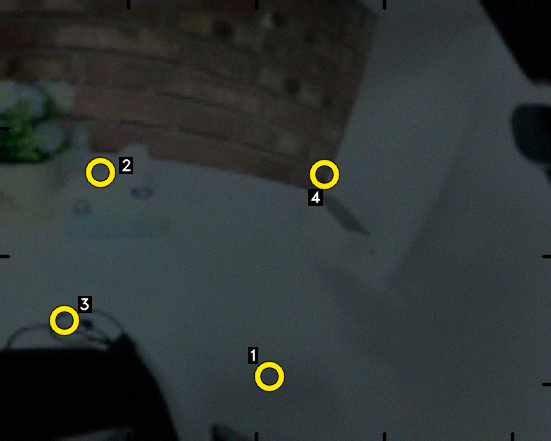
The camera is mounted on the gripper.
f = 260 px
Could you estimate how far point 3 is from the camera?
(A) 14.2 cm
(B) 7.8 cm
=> A
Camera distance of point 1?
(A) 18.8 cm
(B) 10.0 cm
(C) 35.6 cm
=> A
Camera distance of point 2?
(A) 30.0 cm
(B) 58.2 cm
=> A
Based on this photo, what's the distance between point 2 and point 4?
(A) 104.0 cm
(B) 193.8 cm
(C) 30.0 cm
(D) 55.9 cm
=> D
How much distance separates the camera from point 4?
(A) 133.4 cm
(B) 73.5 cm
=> B
